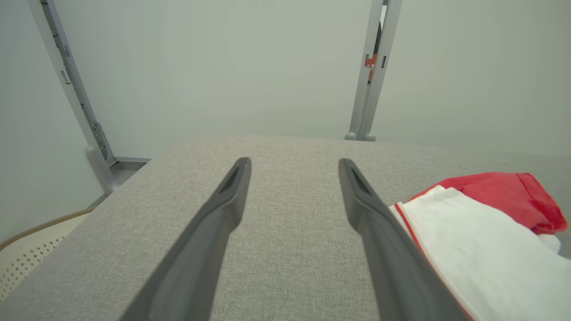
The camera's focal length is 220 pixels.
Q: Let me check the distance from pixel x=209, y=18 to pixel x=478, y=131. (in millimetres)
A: 958 mm
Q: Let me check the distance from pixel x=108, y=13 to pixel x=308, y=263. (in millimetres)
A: 871 mm
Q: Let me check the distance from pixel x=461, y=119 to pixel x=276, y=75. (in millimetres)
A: 637 mm
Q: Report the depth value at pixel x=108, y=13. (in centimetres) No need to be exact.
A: 62 cm
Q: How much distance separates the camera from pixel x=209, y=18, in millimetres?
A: 624 mm
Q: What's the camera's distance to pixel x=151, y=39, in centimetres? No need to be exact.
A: 66 cm
